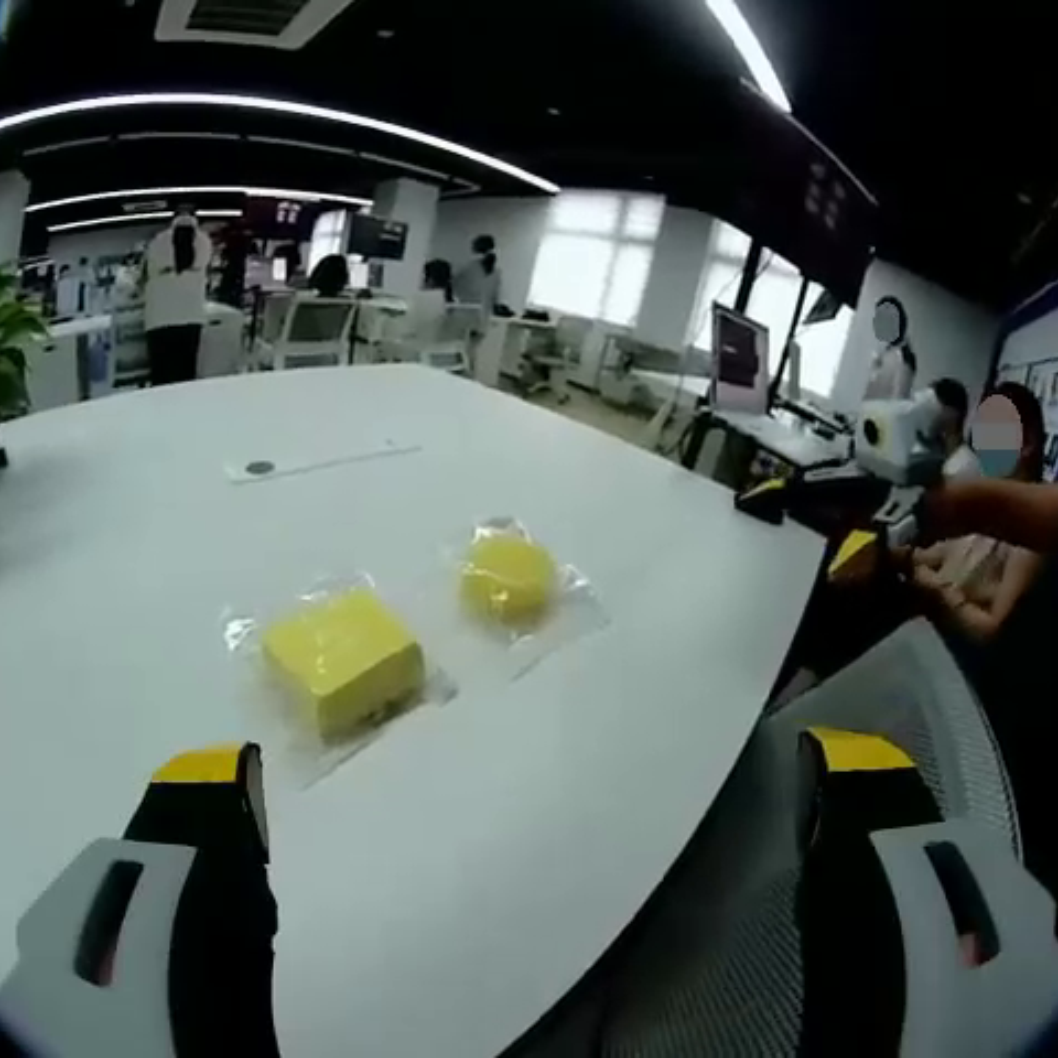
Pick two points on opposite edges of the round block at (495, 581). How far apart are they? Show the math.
Physical size: about 7.4 cm
Endpoints: (463, 581), (554, 581)
Apparent size = 554 - 463 = 91 px
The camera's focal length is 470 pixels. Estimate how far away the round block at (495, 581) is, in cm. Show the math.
Distance from the camera = focal length * physical size / apparent size = 470 * 7.4 / 91 = 38.2 cm
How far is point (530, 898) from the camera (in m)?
0.182
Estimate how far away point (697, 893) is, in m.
0.204
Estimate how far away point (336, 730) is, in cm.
24.0
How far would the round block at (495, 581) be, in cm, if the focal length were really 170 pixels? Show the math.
Distance from the camera = focal length * physical size / apparent size = 170 * 7.4 / 91 = 13.8 cm
